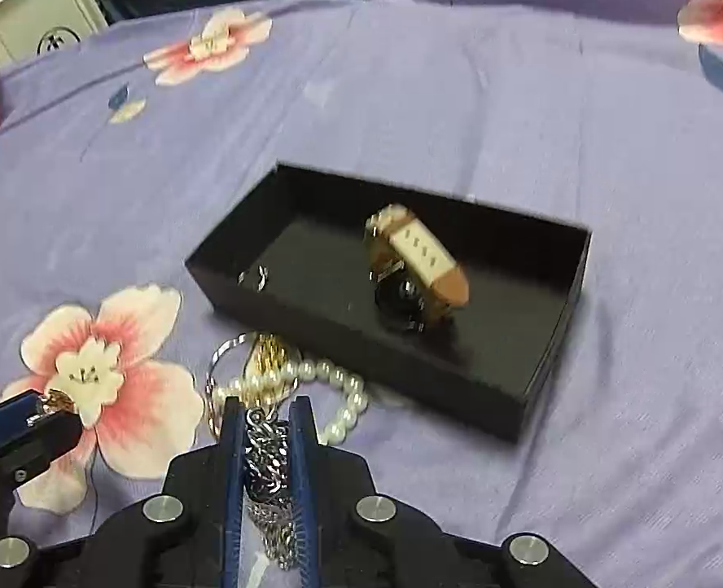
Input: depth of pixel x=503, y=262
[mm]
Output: 265
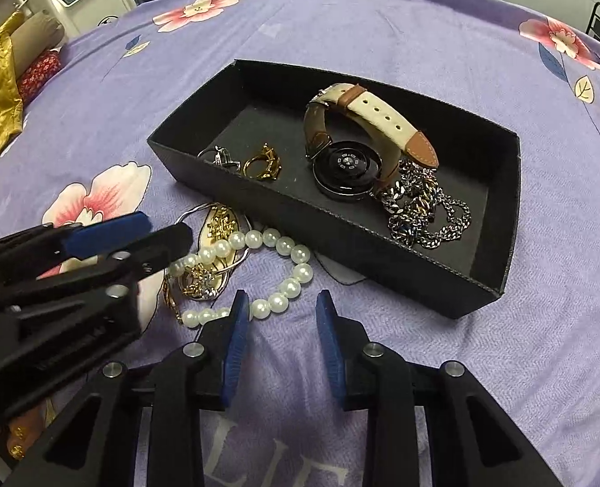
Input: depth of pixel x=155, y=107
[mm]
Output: 215
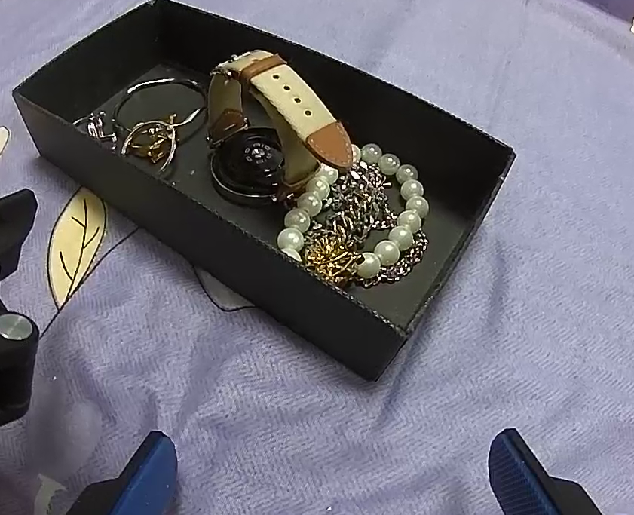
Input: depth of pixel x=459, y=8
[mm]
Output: 293
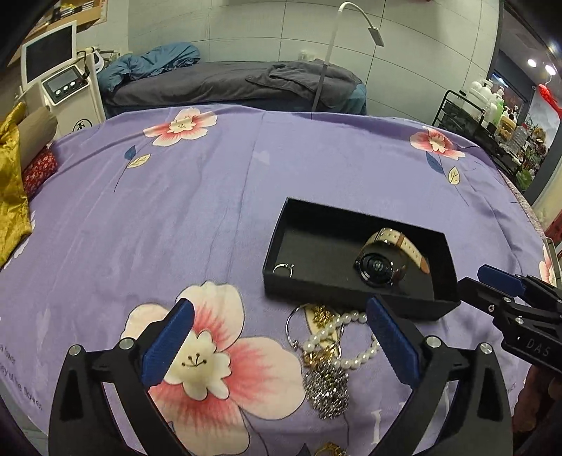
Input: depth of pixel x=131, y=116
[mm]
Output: 408
